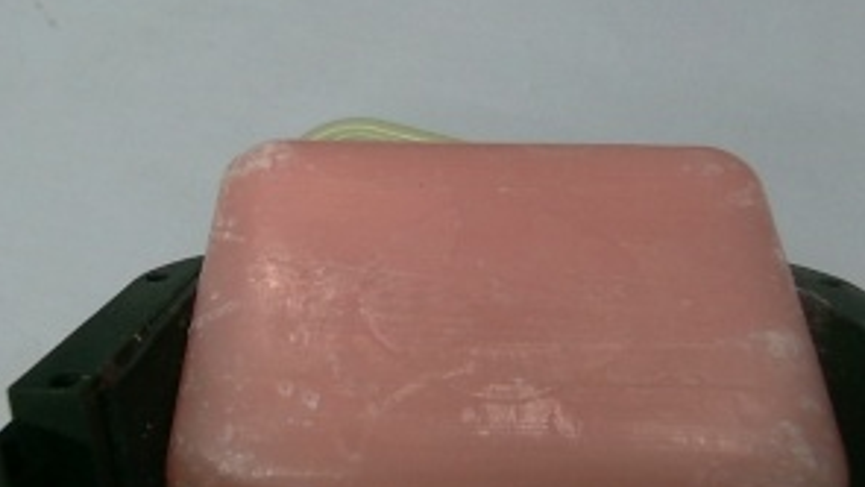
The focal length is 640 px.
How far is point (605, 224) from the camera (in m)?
0.08
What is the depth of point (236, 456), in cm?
6.6
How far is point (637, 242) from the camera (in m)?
0.08
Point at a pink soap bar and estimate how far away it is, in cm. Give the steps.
Position in the image: (502, 368)
Edges: (190, 341), (812, 351)
Apparent size = √((812 - 190)² + (351 - 341)²) = 622 px
Real size ≈ 7.2 cm
Distance from the camera = focal length × real size / apparent size = 640 × 7.2 / 622 = 7.4 cm
